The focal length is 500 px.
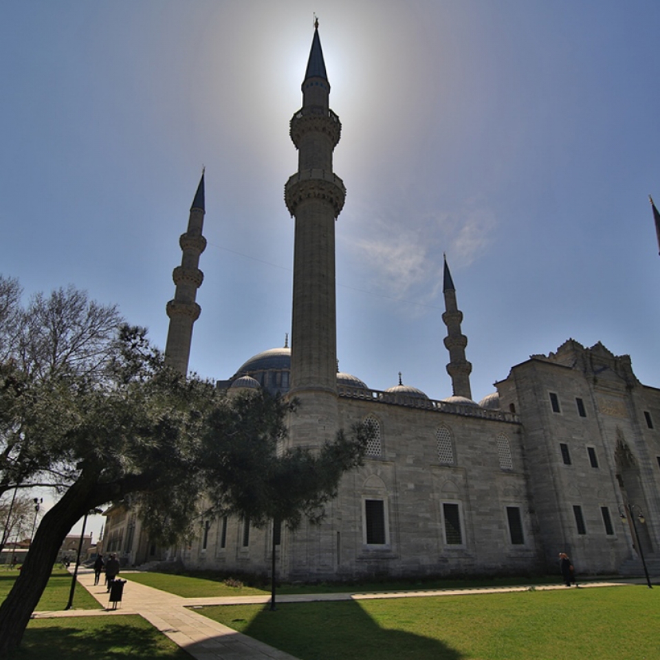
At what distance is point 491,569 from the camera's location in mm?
22016

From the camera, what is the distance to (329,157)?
26.5 metres

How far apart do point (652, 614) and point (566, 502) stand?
14.7 meters

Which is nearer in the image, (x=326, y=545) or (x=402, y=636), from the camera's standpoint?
(x=402, y=636)

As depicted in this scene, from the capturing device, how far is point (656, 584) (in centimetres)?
1784

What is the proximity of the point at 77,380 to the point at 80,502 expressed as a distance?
6.70 ft

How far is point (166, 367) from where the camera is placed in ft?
36.2

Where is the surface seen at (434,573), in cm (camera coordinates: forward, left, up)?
(2052, -432, -1010)

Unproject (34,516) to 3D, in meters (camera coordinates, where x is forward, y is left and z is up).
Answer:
(39.06, 23.35, -14.73)

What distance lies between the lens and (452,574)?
20812 mm

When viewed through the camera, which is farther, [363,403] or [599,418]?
[599,418]

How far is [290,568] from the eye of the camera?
17703 mm

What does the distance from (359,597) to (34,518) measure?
33.7 m

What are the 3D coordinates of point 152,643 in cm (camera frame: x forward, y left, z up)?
(788, 282, -499)

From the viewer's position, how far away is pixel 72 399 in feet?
24.3

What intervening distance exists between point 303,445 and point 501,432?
11891 mm

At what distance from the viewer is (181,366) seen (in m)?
30.4

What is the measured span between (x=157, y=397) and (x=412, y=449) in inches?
625

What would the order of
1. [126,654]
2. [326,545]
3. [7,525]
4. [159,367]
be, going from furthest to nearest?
[7,525]
[326,545]
[159,367]
[126,654]

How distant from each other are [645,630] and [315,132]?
24.8 meters

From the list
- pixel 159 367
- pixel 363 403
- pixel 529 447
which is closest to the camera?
pixel 159 367

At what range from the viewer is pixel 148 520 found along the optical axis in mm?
10898
